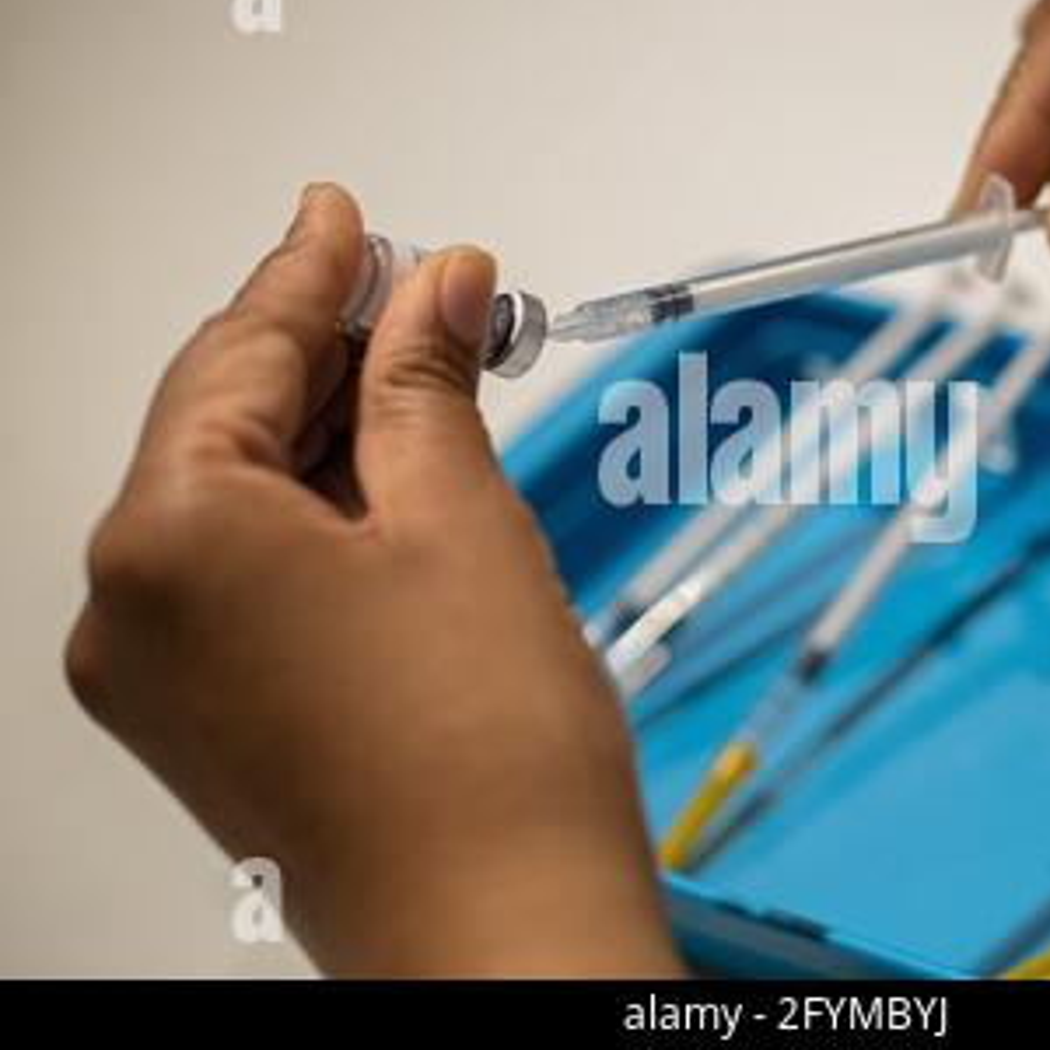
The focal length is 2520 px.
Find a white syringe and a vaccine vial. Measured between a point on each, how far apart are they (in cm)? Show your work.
White syringe: at (810, 271), depth ≈ 48.5 cm
Vaccine vial: at (502, 327), depth ≈ 41.8 cm
Gap in the image plane ≈ 5.4 cm
Depth gap = 48.5 - 41.8 = 6.7 cm
Total distance = sqrt(gap in the image plane^2 + depth gap^2) = sqrt(5.4^2 + 6.7^2) = 8.6 cm
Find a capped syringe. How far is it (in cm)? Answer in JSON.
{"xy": [862, 586], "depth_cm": 58.4}
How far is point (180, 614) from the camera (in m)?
0.363
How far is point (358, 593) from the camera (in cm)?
36.5
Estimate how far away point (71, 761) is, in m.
0.545
